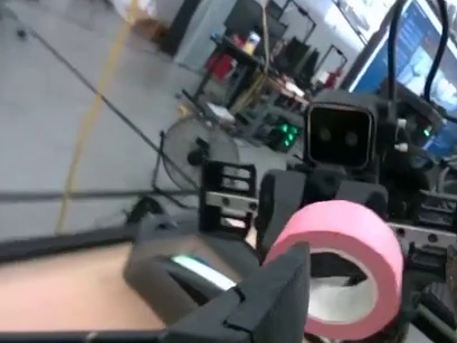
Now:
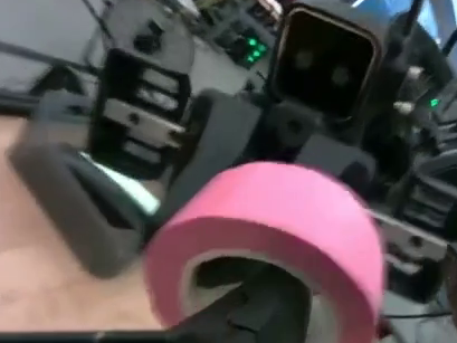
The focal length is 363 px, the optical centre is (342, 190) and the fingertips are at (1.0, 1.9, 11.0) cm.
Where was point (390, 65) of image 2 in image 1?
[383, 122]
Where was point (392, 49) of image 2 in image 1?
[382, 112]
